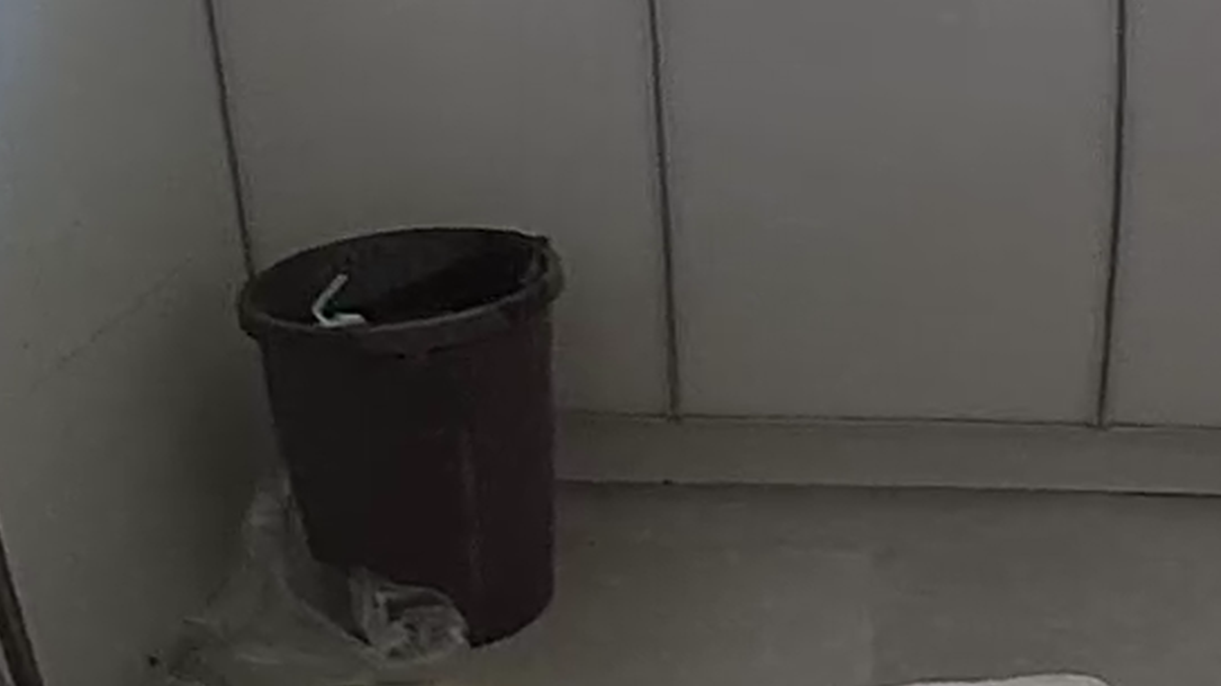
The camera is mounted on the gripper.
Would the horizontal pixel coordinate of the centre be larger than that of the brown bin at 414,423?
A) yes B) no
A) yes
If you swept your gaze across the photo from one side edge to the other, which edge, right or left, should you start from to reach the brown bin at 414,423 as early as possible?
A) right B) left
B) left
